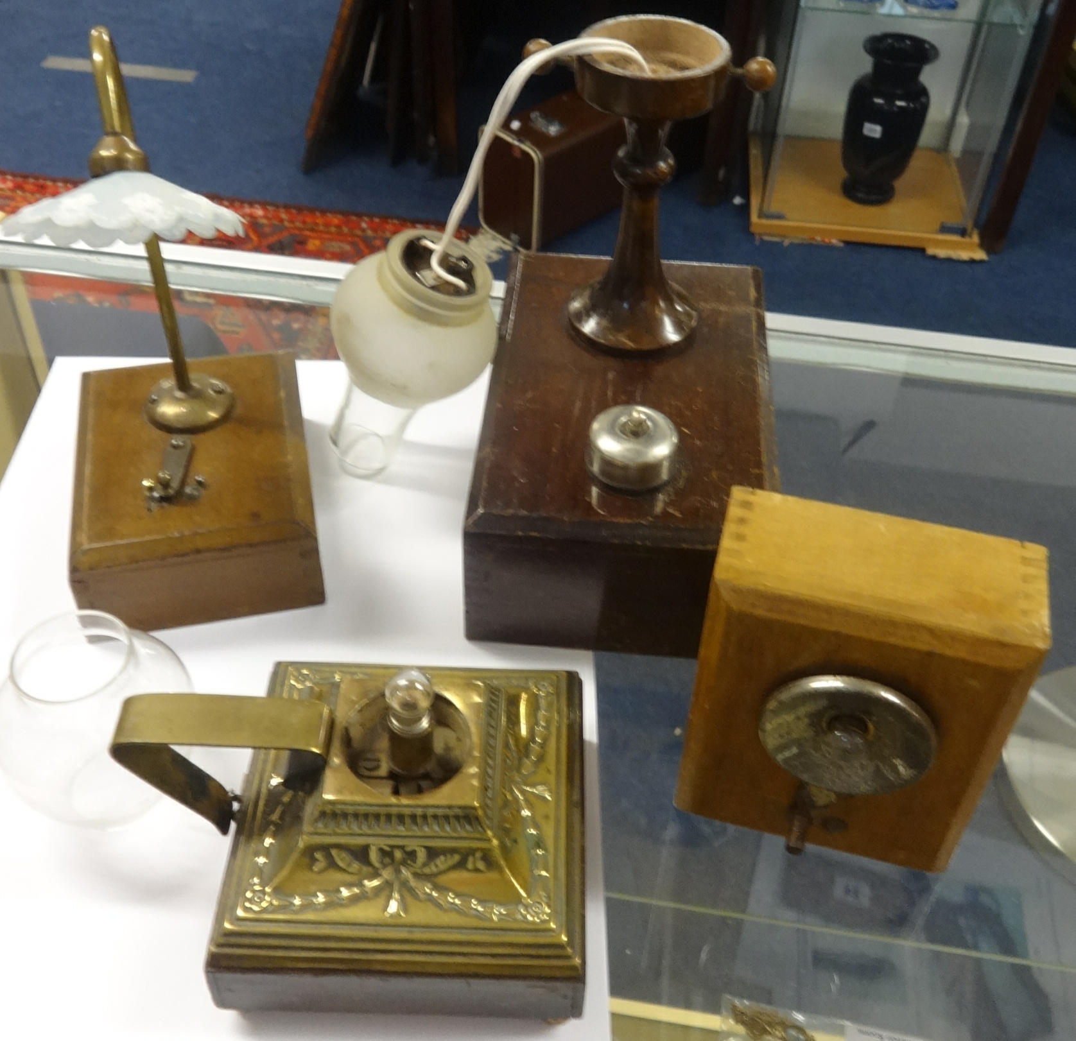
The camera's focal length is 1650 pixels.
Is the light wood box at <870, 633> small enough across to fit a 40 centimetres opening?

Yep

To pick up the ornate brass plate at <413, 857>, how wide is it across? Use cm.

18.5

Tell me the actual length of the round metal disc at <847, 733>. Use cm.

8.0

